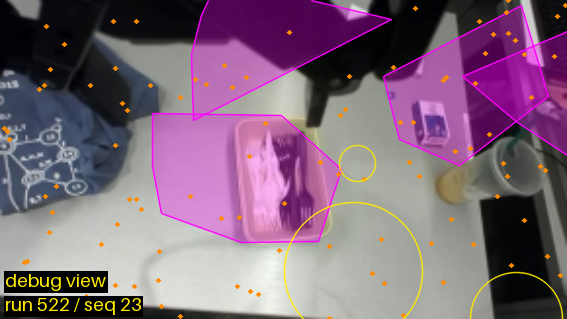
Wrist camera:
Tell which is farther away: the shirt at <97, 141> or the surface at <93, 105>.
the shirt at <97, 141>
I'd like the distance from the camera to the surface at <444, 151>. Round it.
0.73 metres
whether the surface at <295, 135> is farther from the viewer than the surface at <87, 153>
yes
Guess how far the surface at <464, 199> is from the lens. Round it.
0.65 metres
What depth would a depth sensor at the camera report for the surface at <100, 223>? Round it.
0.52 metres
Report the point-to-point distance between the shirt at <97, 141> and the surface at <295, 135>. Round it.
0.34 metres
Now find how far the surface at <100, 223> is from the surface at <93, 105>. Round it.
0.46 metres
